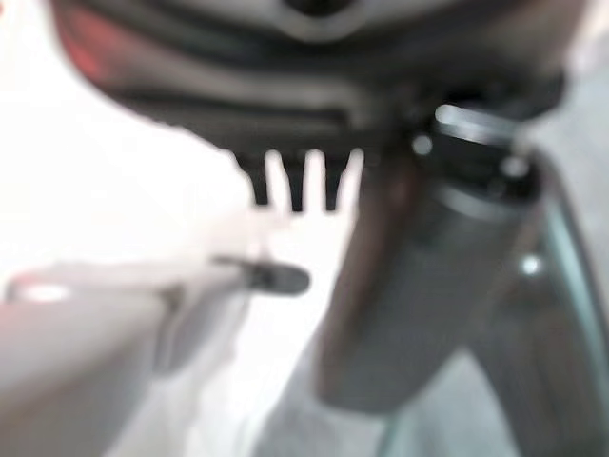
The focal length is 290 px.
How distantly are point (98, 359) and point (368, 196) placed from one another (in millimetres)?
115

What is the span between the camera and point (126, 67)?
0.046 m

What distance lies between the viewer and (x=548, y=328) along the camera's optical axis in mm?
155

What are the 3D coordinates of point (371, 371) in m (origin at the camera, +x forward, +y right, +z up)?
(0.081, 0.015, -0.037)

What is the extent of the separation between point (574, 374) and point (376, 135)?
0.173 m

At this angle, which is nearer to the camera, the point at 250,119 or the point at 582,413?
the point at 250,119

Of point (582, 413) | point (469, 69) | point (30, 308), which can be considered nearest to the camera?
point (469, 69)

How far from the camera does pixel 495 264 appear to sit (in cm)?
5.3

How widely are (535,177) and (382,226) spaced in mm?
28

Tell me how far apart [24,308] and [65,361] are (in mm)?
28

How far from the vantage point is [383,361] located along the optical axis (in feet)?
0.249

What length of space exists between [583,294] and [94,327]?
229mm

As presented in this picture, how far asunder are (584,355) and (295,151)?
0.178 meters

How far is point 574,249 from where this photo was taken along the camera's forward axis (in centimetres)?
15.4

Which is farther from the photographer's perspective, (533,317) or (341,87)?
(533,317)

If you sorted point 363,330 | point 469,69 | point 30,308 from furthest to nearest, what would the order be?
point 30,308 > point 363,330 > point 469,69

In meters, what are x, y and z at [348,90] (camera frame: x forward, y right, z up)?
(0.051, 0.005, 0.026)

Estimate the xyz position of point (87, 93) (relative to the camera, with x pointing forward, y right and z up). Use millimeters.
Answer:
(427, -344, 218)

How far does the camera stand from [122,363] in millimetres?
119

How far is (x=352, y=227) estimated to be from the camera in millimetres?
75

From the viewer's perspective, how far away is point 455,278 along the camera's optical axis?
2.17 inches

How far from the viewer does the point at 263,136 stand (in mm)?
67

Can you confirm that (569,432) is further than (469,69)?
Yes
